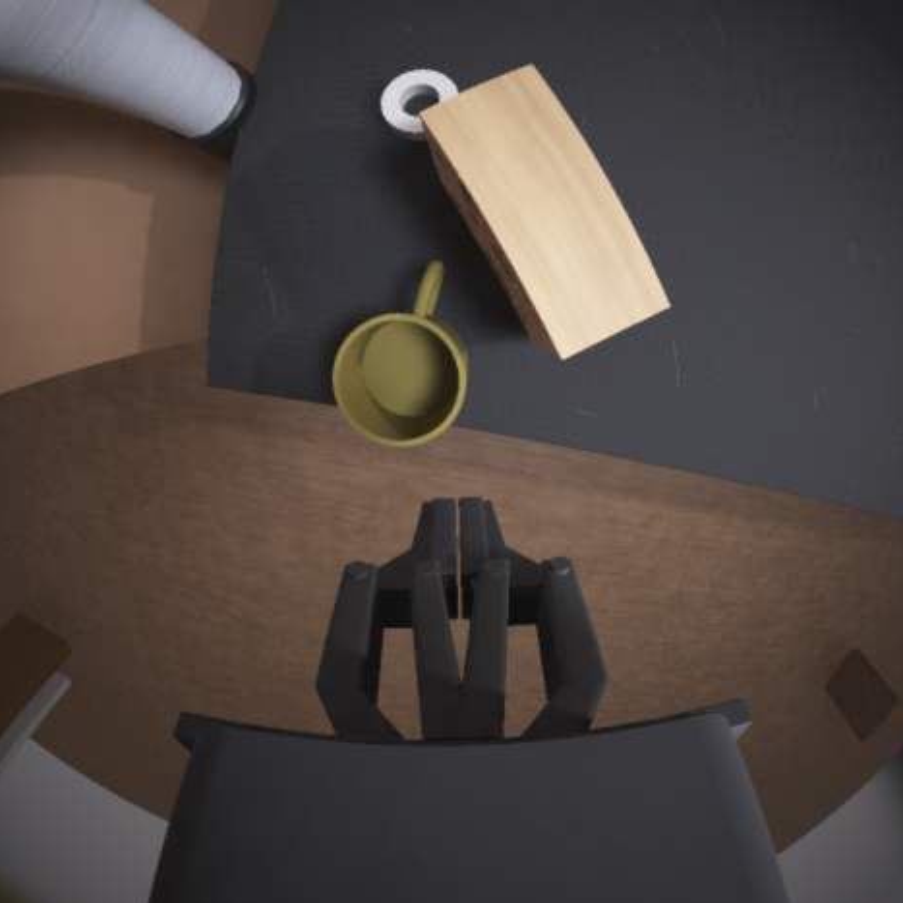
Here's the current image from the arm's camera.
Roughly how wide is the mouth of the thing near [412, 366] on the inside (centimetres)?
8.2 cm
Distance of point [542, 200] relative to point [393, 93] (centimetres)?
19.4 cm
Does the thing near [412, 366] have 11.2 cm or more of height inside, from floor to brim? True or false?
false
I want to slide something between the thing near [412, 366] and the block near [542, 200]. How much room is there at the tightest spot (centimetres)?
3.2 cm
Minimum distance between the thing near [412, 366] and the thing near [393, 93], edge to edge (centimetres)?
11.2 cm
